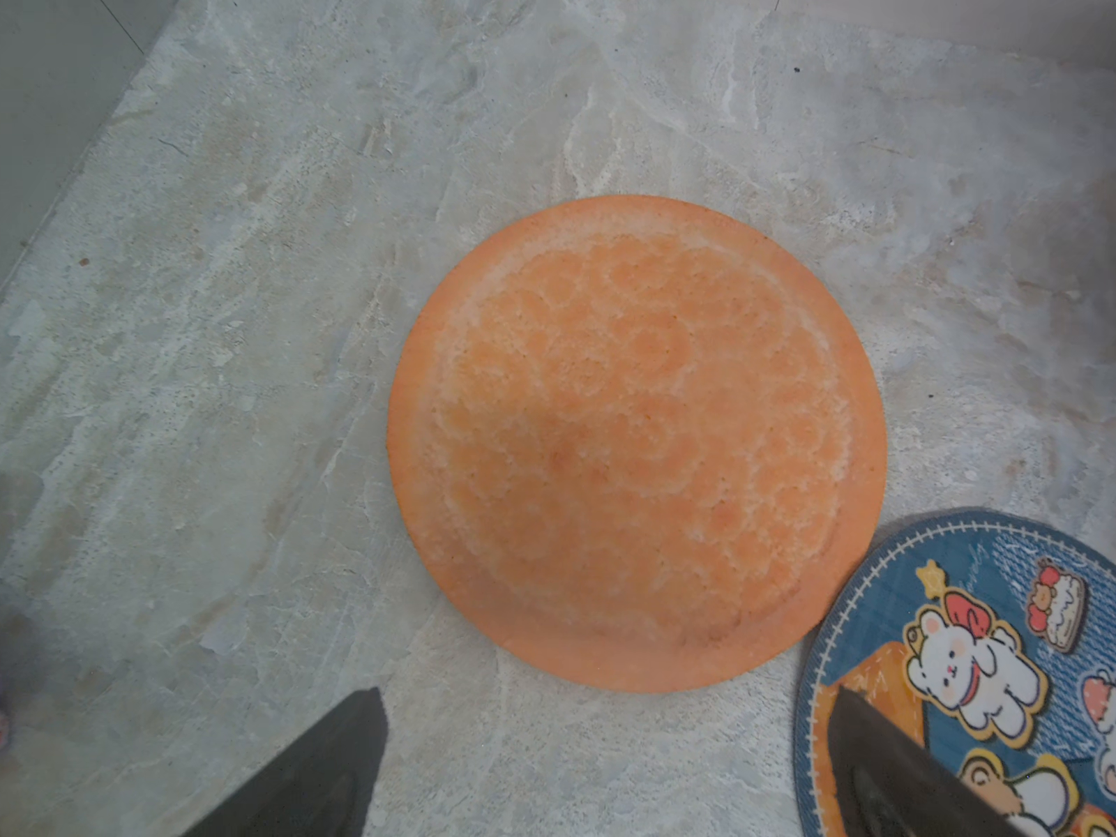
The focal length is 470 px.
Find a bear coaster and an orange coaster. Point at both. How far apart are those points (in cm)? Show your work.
Bear coaster: pixel (1043, 688), depth ~ 18.0 cm
Orange coaster: pixel (634, 464), depth ~ 18.7 cm
Difference across the image ~ 17.7 cm
Depth difference = 18.7 - 18.0 = 0.7 cm
Distance = sqrt(difference across the image**2 + depth difference**2) = sqrt(17.7**2 + 0.7**2) = 17.7 cm
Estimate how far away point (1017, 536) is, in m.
0.195
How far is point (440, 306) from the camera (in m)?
0.202
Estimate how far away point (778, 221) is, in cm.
23.7
